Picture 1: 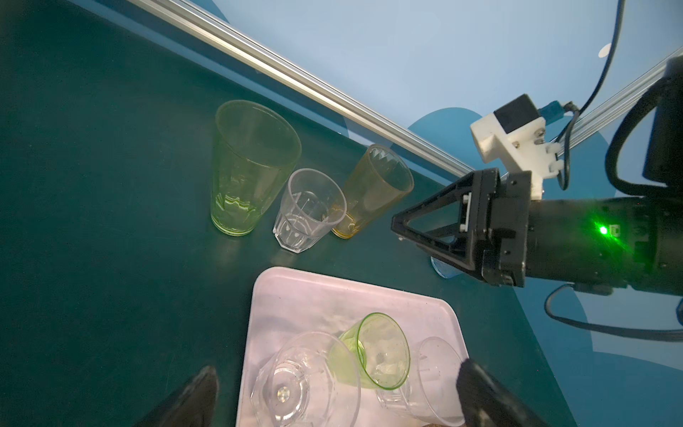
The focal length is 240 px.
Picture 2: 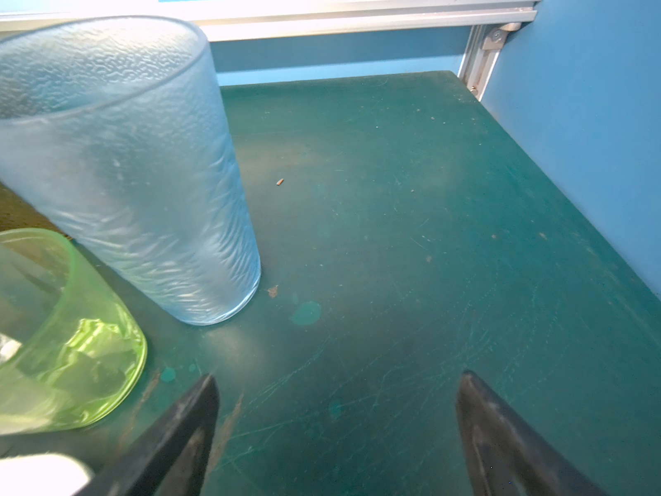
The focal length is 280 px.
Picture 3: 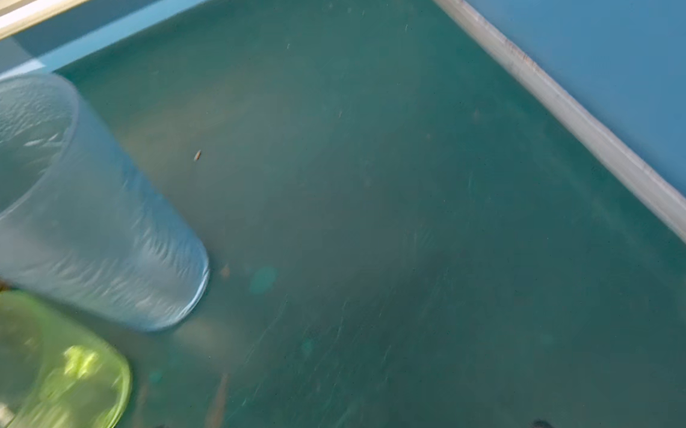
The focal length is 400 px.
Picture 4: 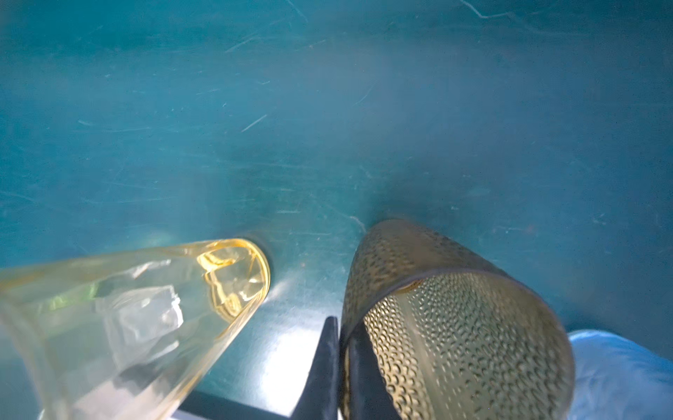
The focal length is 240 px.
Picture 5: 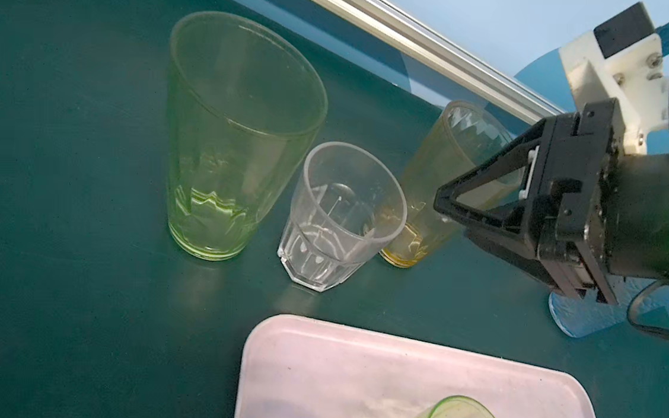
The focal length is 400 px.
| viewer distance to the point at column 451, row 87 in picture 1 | 20.3 in. |
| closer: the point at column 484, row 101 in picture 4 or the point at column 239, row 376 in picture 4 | The point at column 484, row 101 in picture 4. |
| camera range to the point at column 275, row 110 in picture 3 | 13.8 in. |
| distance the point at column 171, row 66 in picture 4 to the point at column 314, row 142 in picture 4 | 5.8 in. |
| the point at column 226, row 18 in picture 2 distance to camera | 11.3 in. |
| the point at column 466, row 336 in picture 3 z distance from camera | 9.3 in. |
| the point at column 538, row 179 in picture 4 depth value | 6.3 in. |
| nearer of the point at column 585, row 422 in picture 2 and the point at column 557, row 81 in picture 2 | The point at column 585, row 422 in picture 2. |
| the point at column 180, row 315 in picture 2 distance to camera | 6.8 in. |
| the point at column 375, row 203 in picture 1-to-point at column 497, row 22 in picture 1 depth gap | 4.2 in. |
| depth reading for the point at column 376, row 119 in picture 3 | 13.0 in. |
